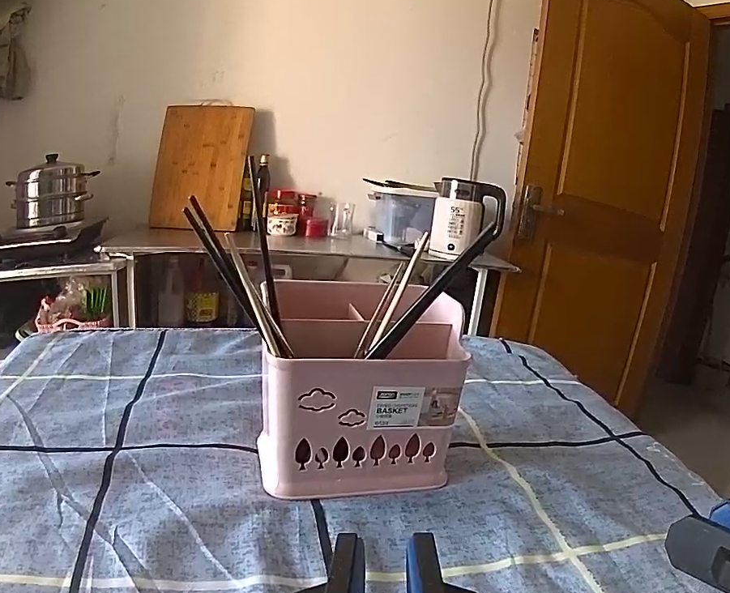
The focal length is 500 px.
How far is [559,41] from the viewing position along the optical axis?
1.411m

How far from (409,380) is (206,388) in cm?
24.7

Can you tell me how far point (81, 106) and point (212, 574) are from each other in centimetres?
177.5

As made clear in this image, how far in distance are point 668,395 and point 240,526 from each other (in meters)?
3.060

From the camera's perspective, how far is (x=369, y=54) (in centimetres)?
166.7

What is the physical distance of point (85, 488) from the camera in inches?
12.27

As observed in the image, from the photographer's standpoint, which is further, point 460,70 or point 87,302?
point 460,70

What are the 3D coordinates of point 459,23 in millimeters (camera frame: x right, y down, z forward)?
(334, -1072, 1689)

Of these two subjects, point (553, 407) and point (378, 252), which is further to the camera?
point (378, 252)

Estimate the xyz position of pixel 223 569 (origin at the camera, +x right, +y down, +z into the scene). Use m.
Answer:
(-0.089, 0.159, 0.258)

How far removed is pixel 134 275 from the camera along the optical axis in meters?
1.266

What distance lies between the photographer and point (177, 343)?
61.1cm

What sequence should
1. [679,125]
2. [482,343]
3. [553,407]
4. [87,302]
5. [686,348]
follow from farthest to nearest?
[686,348] → [679,125] → [87,302] → [482,343] → [553,407]

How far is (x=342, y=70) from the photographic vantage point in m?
1.666

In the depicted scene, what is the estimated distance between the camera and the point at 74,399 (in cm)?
44.5

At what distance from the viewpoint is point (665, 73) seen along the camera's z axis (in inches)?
58.82

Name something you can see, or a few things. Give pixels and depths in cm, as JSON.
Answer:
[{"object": "blue checked cloth", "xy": [138, 468], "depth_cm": 34.5}, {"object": "pink utensil basket", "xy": [365, 411], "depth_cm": 34.1}, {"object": "white kettle", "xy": [462, 221], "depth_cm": 140.5}, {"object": "steel steamer pot", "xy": [53, 197], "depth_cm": 126.2}, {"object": "brown door", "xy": [599, 177], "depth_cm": 155.6}, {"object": "wooden cutting board", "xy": [201, 166], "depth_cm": 159.4}]

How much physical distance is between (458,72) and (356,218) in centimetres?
69.0
